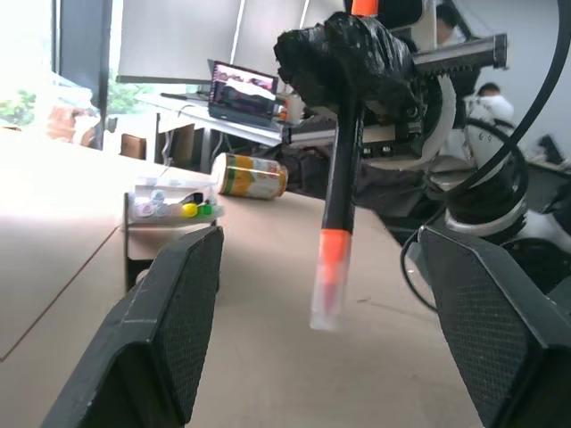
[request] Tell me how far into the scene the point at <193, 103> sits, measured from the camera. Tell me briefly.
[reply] Roughly 134.4 centimetres.
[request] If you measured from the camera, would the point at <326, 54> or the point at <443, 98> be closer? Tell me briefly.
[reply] It looks like the point at <326, 54> is nearer.
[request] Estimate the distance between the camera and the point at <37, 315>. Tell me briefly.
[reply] It's 25.0 centimetres away.
